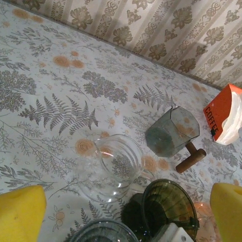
Tell me the sideways offset of the wooden handle at (191, 160) relative to the end effector. A rough figure will do.
=> right by 14 cm
What advance is still needed to bring the fingertips level with the wooden handle at (191, 160)? A rough figure will do.
=> approx. 27 cm
